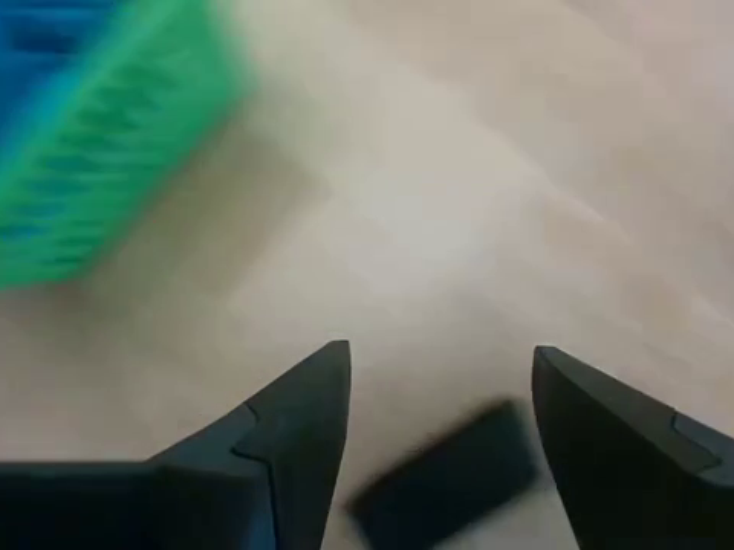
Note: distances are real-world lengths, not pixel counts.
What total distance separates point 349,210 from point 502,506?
0.317ft

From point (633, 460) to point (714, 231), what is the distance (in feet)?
0.329

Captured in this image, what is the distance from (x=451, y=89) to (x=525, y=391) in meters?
0.096

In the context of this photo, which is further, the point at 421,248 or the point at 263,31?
the point at 263,31

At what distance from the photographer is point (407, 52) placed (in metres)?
0.161

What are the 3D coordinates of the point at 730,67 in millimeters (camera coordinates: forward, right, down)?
(142, 110, -63)

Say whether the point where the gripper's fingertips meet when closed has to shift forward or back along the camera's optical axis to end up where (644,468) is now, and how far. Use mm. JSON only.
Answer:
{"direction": "back", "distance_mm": 44}

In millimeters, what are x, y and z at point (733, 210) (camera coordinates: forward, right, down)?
(135, 106, -19)

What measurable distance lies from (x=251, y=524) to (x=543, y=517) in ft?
0.352

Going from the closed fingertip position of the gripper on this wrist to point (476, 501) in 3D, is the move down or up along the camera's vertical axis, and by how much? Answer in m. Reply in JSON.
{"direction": "down", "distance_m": 0.044}

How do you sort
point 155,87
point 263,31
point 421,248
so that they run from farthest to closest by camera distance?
1. point 263,31
2. point 421,248
3. point 155,87

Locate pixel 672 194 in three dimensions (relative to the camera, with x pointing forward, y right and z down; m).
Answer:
(0.139, 0.090, -0.024)

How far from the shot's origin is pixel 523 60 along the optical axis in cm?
15.4

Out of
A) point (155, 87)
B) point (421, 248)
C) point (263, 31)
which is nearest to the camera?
point (155, 87)

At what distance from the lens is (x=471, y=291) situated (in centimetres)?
14.4

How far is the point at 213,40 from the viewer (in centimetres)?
13.4

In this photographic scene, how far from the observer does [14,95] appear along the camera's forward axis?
14.5 centimetres

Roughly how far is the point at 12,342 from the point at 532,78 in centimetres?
18.8

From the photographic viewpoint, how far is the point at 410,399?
5.59 inches

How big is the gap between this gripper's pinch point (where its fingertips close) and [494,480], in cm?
4.9

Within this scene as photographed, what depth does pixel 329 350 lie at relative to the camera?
0.097 metres

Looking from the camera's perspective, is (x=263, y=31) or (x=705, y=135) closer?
(x=705, y=135)

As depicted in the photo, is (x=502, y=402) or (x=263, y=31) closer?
(x=502, y=402)

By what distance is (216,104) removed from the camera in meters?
0.156

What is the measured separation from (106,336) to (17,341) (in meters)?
0.031

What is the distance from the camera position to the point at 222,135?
168 millimetres

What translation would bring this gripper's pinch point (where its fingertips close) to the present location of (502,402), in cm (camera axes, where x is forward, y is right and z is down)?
(2.9, 2.1, 1.8)
